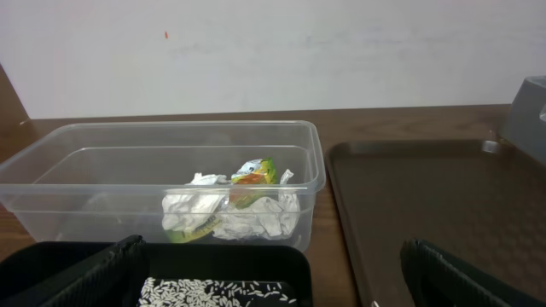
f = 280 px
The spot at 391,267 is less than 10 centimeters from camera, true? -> nope
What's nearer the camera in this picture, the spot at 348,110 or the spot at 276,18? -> the spot at 276,18
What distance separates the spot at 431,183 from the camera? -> 37.9 centimeters
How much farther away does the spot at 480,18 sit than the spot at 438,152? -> 8.3 centimeters
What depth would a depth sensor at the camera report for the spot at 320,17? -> 52.5 centimeters
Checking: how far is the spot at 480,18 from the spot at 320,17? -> 31.0 centimeters
